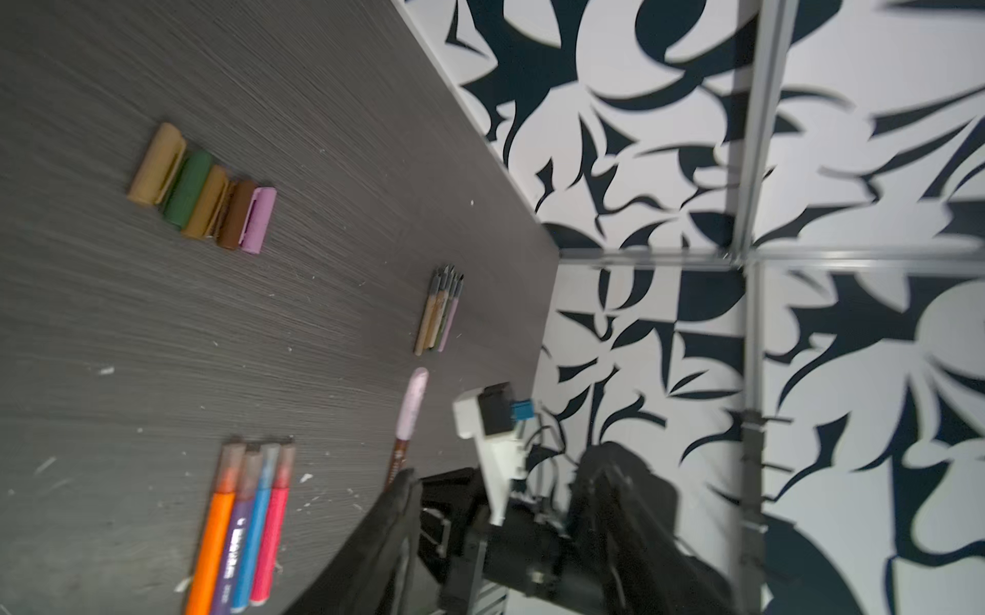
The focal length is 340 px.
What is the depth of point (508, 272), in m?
0.71
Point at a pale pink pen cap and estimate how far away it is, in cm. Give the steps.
Position in the image: (254, 231)
Edges: (248, 252), (268, 187)
Apparent size = √((268 - 248)² + (252 - 187)²) = 68 px
True size ≈ 5.8 cm
Depth = focal length × true size / apparent size = 340 × 5.8 / 68 = 29.0 cm
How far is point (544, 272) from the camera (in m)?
0.86
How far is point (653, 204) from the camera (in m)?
0.72
